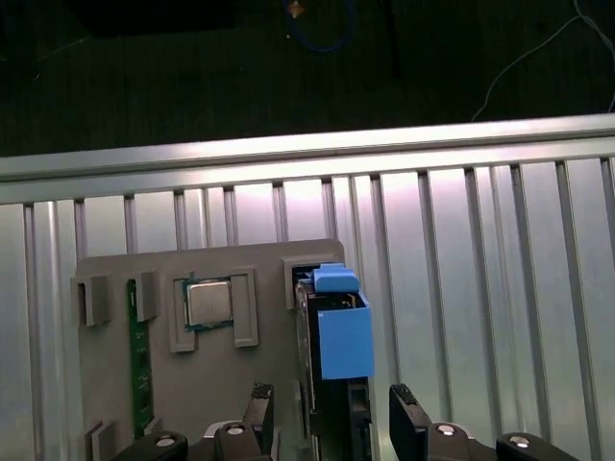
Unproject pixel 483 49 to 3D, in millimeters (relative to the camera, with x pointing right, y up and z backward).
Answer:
(535, 563, -1143)

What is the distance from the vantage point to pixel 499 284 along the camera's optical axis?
1.004 feet

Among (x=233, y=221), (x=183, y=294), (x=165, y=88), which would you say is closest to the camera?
(x=183, y=294)

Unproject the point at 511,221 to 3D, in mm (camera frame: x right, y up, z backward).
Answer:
(168, 11, -310)

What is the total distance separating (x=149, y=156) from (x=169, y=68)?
94.1cm

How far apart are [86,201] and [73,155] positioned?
0.038 metres

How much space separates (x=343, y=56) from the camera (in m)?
1.114

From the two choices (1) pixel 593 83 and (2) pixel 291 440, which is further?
(1) pixel 593 83

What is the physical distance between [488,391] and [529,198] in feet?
0.527

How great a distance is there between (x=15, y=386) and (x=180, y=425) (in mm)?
129

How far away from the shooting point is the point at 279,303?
291 millimetres

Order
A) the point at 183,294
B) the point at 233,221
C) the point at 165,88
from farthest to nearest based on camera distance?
1. the point at 165,88
2. the point at 233,221
3. the point at 183,294

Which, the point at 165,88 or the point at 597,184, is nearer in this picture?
the point at 597,184

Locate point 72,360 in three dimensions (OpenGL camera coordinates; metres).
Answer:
(-0.180, -0.097, -0.288)

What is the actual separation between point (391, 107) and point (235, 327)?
0.987m

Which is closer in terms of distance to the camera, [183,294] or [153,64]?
[183,294]

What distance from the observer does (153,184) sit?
0.299m

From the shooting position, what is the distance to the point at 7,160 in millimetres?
293

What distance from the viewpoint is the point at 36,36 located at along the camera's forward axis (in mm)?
1095

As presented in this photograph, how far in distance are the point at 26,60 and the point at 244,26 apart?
63.9 cm

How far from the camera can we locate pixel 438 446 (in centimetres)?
9.8

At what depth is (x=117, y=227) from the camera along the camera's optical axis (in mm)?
296

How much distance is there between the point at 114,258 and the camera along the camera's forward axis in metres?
0.289
